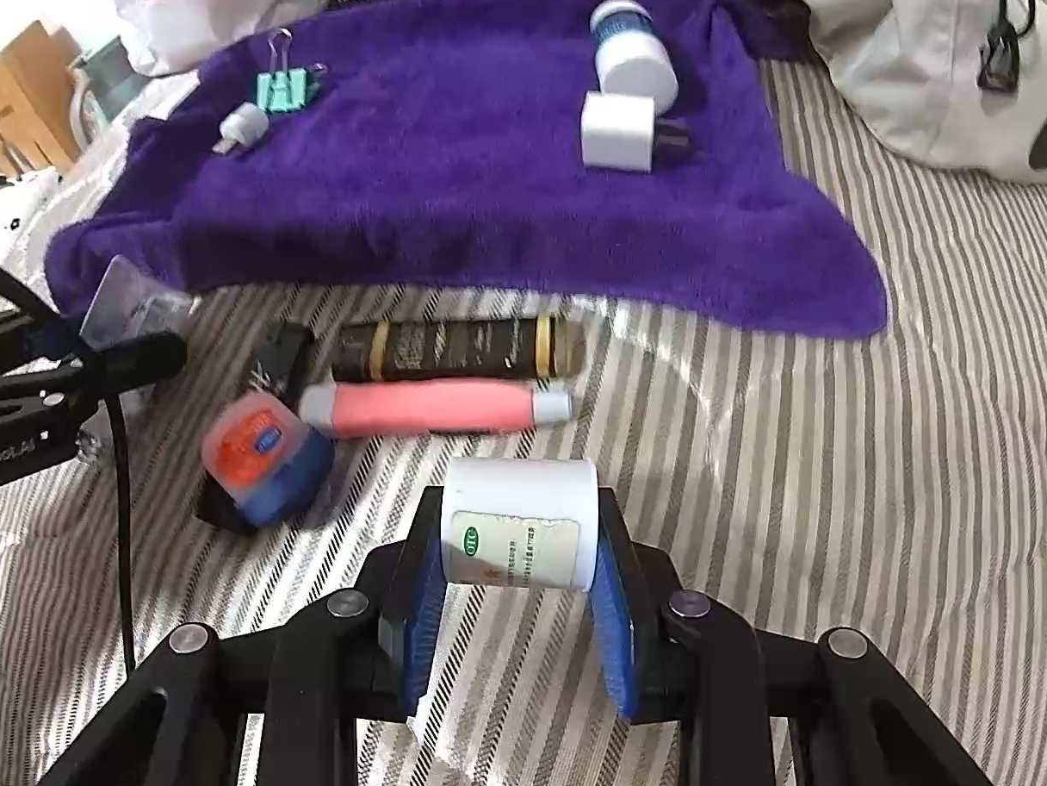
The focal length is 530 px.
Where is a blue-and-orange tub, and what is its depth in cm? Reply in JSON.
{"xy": [268, 454], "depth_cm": 14.2}
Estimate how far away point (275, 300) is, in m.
0.204
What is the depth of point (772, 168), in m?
0.159
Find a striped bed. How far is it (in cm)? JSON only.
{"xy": [939, 437], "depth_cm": 13.9}
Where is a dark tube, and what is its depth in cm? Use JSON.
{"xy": [457, 345], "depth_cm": 17.0}
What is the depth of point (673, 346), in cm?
17.0
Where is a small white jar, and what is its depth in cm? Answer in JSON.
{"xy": [522, 523], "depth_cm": 9.6}
